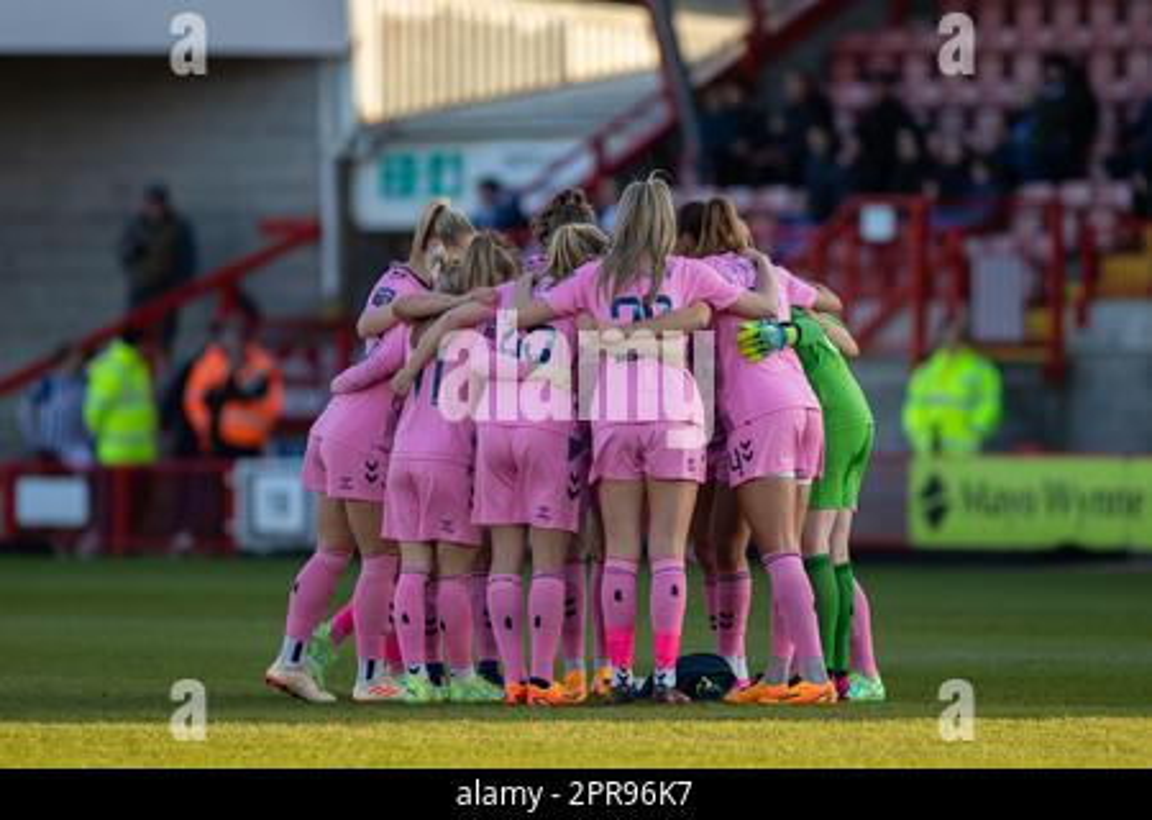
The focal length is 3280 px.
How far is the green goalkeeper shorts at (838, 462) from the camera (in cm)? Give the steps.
Edge pixels: (865, 424), (843, 510)
Actual size ≈ 37.4 cm
Size in pixels = sqrt((865 - 843)^2 + (510 - 424)^2) = 89 px
Distance = focal length * actual size / size in pixels = 3280 * 37.4 / 89 = 1378.3 cm
